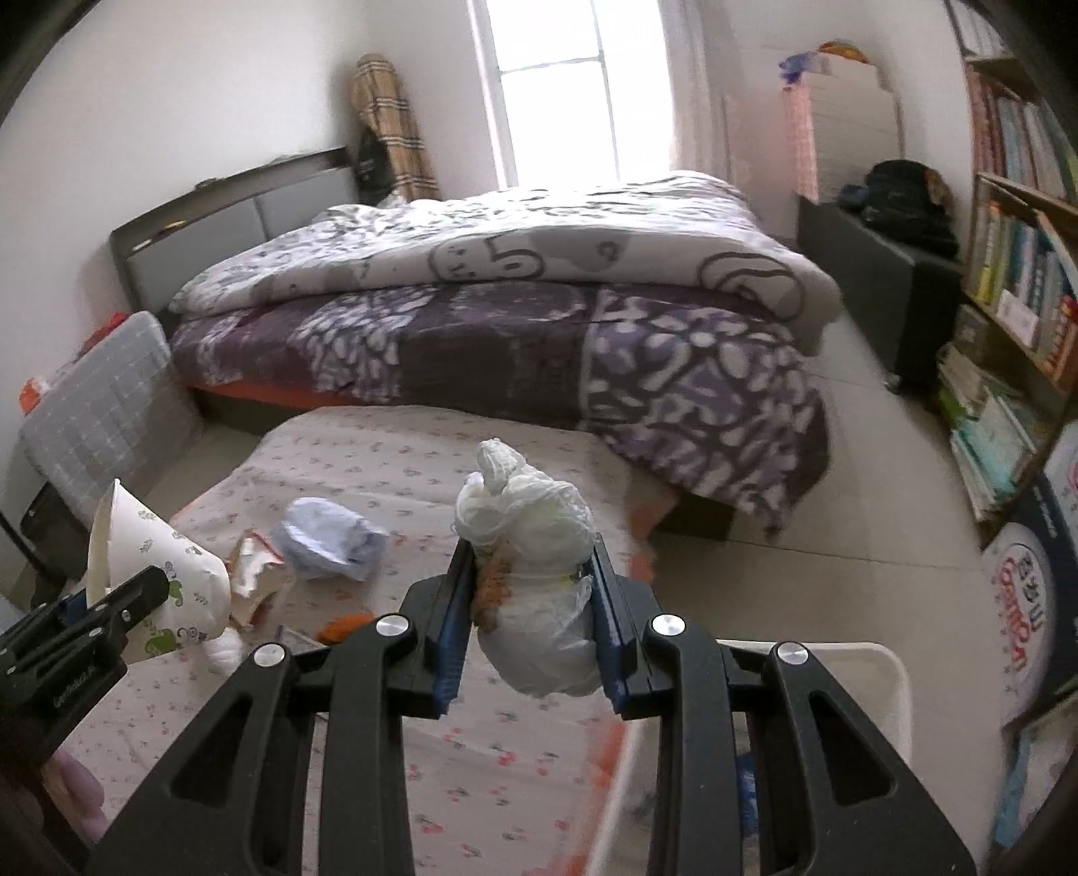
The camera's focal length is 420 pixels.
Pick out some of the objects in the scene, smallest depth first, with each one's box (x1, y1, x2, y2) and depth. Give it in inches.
torn paper cup: [228, 530, 295, 629]; 12.4 in
bed: [113, 152, 839, 535]; 17.8 in
black backpack: [355, 121, 396, 206]; 75.0 in

